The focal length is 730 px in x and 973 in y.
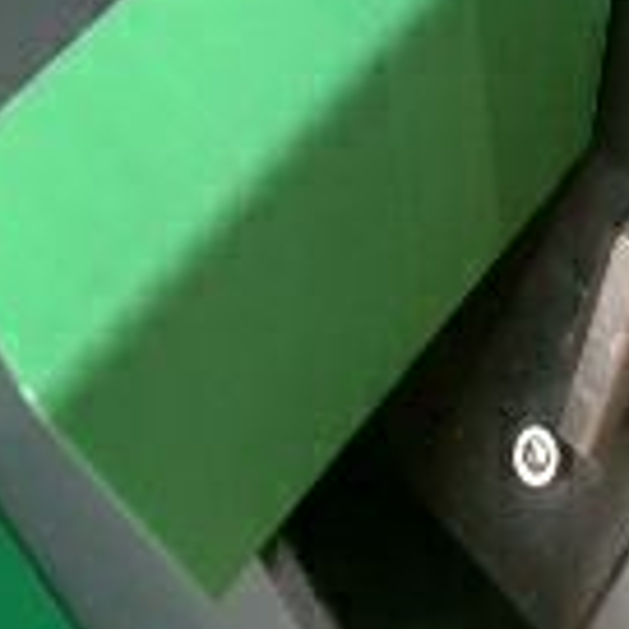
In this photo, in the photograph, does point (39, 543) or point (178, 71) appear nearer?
point (178, 71)

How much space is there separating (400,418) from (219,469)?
0.076 metres

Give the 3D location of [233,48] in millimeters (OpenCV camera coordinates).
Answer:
(-10, -25, 93)

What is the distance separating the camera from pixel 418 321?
0.412 ft

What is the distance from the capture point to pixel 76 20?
263mm

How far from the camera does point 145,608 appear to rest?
0.233 meters

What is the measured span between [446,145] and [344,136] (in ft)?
0.074

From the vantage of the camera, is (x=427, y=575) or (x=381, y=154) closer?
(x=381, y=154)

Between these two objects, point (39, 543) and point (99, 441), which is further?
point (39, 543)

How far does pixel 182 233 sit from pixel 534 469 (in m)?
0.093

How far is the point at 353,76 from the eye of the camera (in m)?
0.089

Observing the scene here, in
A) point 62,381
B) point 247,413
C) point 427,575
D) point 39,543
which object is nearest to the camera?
point 62,381

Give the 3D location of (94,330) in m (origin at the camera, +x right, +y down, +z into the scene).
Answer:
(-0.023, 0.001, 0.080)

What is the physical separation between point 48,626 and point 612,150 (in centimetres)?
21.1

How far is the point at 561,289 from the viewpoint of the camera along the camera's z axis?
0.150 meters

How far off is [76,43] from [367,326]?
0.051 metres

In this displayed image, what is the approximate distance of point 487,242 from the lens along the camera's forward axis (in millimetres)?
130

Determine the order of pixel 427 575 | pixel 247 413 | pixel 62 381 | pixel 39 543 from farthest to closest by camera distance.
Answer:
pixel 39 543
pixel 427 575
pixel 247 413
pixel 62 381

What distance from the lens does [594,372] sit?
12.0 centimetres

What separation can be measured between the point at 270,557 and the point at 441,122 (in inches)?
2.55

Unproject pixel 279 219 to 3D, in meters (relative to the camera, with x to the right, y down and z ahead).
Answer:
(-0.004, -0.009, 0.089)

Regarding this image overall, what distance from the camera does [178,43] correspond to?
0.096 metres

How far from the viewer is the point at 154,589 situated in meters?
0.231
